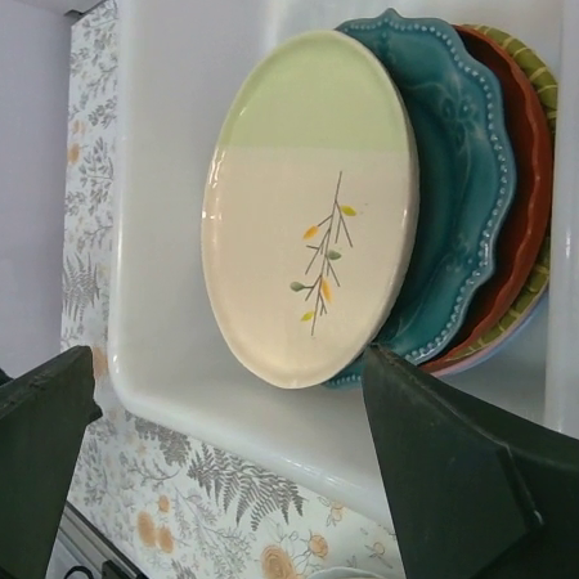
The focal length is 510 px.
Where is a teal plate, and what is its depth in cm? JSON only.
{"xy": [450, 93], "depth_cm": 22.7}
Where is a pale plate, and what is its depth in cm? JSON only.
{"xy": [310, 205], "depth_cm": 29.3}
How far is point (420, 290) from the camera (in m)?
0.248
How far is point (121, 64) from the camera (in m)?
0.371
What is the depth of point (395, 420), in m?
0.118
